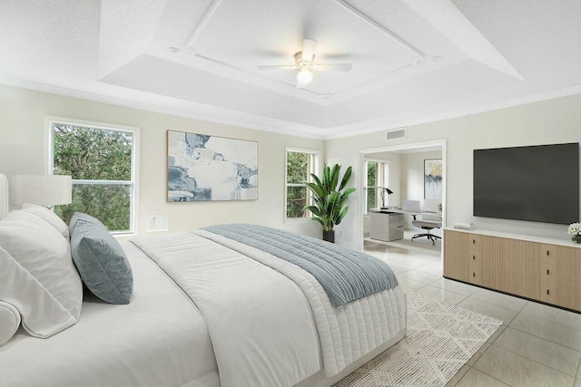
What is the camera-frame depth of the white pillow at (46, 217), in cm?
190.2
